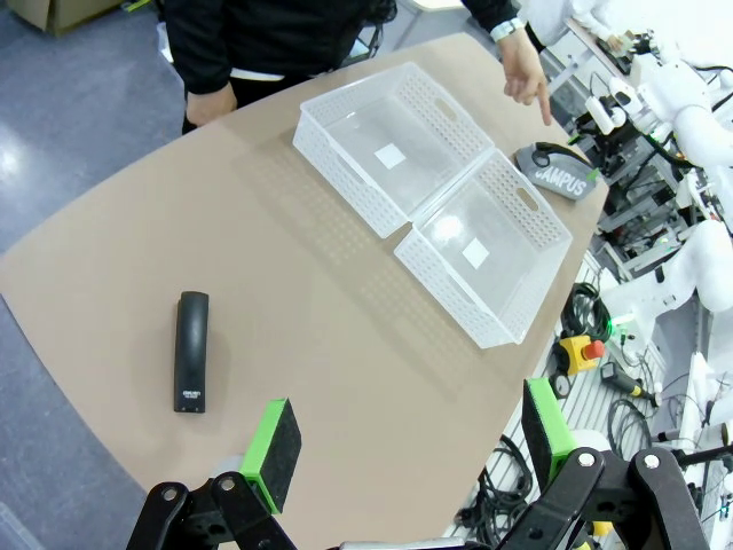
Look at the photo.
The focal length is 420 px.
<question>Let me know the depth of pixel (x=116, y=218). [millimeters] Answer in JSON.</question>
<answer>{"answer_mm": 417}</answer>
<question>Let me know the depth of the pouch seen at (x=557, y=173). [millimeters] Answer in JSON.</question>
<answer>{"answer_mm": 799}</answer>
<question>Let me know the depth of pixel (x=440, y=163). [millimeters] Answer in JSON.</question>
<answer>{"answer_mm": 698}</answer>
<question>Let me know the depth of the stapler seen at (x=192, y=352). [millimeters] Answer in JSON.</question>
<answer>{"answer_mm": 360}</answer>
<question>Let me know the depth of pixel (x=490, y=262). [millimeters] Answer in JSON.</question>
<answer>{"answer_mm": 658}</answer>
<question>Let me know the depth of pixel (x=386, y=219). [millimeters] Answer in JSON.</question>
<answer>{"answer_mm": 542}</answer>
